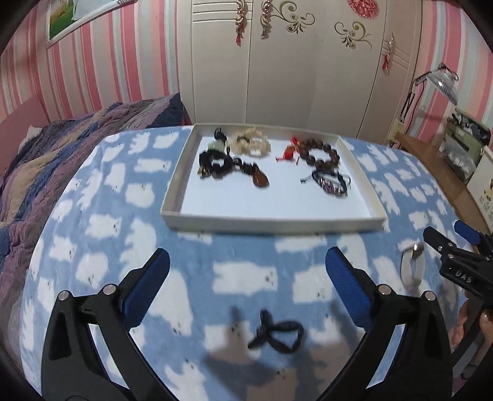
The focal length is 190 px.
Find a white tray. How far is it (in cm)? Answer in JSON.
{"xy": [230, 204], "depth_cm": 28.1}
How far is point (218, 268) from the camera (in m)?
0.214
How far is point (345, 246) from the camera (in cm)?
24.3
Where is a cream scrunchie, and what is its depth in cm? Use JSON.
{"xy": [243, 142], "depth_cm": 34.6}
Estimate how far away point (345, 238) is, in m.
0.252
